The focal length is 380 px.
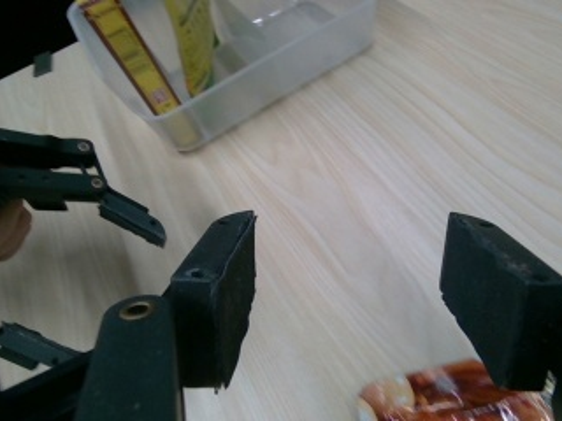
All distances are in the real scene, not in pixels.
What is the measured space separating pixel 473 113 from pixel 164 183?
0.254 meters

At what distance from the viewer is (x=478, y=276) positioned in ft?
0.265

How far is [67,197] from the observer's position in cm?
21.1

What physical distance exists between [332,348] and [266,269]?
0.226ft

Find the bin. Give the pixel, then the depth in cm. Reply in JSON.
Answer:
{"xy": [230, 79], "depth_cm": 29.3}

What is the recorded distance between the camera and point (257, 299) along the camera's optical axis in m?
0.247

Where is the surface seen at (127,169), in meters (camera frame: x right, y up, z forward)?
(-0.134, 0.036, 0.347)

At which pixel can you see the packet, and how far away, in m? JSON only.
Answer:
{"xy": [439, 393], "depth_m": 0.185}

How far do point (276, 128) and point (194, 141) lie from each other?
0.227 feet

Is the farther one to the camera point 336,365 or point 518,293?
point 336,365

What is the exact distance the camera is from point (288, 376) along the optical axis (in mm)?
216

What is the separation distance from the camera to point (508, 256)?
73 mm

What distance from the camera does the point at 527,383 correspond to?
70 millimetres

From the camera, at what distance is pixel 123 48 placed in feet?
0.859

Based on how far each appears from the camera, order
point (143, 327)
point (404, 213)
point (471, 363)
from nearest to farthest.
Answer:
1. point (143, 327)
2. point (471, 363)
3. point (404, 213)

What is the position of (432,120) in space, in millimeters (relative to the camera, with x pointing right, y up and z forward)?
(119, 71, 289)

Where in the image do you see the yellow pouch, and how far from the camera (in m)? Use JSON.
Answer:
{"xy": [190, 39], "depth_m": 0.279}

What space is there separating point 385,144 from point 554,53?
163mm

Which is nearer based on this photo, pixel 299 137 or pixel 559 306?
pixel 559 306

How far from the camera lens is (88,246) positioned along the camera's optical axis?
0.310 m
